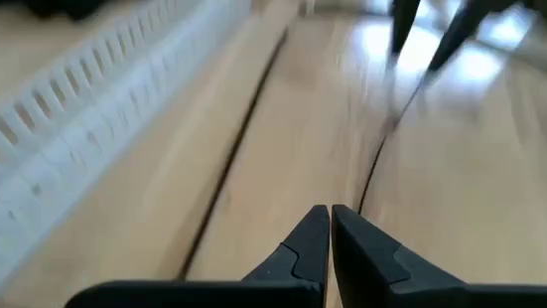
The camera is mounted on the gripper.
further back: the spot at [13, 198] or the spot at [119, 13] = the spot at [119, 13]
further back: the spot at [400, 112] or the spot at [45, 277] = the spot at [400, 112]
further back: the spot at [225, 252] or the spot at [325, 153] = the spot at [325, 153]
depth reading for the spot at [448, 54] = 23 centimetres
